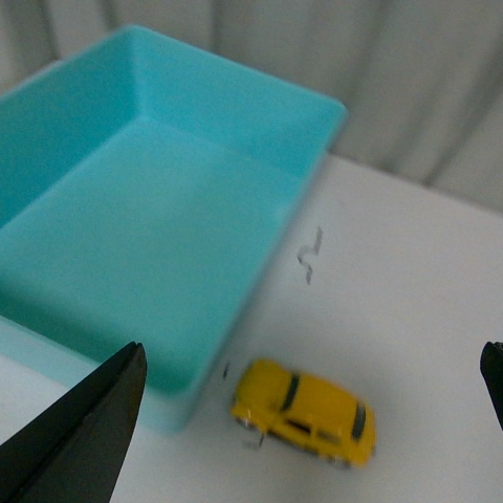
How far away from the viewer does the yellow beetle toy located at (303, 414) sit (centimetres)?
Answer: ~27.5 centimetres.
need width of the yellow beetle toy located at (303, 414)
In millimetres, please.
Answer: ~47 millimetres.
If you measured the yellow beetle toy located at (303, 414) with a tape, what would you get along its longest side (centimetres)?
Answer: ~10.2 centimetres.
